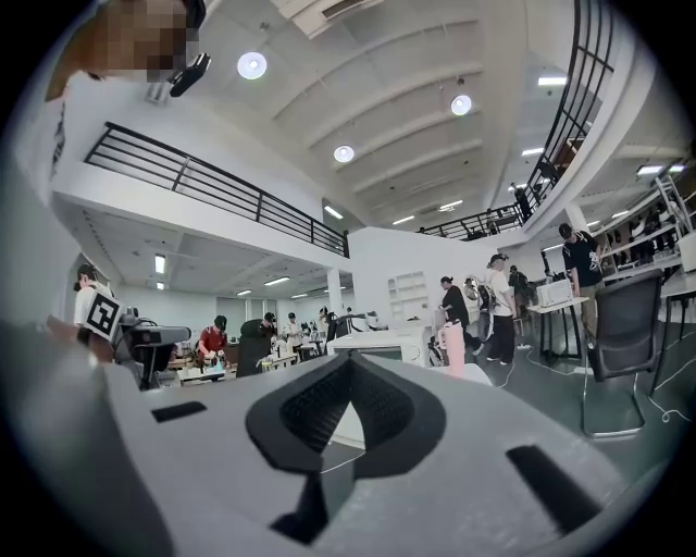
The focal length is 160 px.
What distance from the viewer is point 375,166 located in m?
4.87

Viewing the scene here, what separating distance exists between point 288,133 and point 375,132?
8.050 feet

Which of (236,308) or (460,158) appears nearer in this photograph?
(460,158)

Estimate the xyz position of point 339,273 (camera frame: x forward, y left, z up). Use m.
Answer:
(4.854, 0.295, -0.009)

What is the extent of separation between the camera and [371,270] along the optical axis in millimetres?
4576

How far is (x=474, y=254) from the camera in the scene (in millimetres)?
3388

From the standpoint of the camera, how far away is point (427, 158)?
428.0 cm

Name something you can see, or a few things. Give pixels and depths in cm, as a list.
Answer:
- oven [380,346]: 61.5 cm

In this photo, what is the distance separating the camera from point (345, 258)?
4.86 metres

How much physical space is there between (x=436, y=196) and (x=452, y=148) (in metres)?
1.88

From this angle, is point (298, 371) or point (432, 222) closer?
point (298, 371)

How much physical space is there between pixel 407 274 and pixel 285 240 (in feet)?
9.85

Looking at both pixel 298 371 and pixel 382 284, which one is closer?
pixel 298 371

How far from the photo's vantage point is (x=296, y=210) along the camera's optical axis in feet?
12.09

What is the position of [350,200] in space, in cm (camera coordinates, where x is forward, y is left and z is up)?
(578.1, -3.9, 271.5)

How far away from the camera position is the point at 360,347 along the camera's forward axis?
0.65 meters

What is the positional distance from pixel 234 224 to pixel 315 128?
358.5cm

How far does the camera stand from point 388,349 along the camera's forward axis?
23.73 inches
